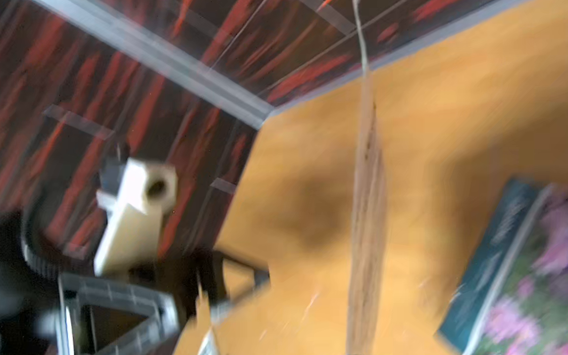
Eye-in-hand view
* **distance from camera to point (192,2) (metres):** 0.55
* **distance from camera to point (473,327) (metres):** 0.19
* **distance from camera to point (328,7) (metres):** 0.42
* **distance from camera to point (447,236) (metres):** 0.24
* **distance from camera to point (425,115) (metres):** 0.31
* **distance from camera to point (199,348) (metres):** 0.61
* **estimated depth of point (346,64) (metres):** 0.53
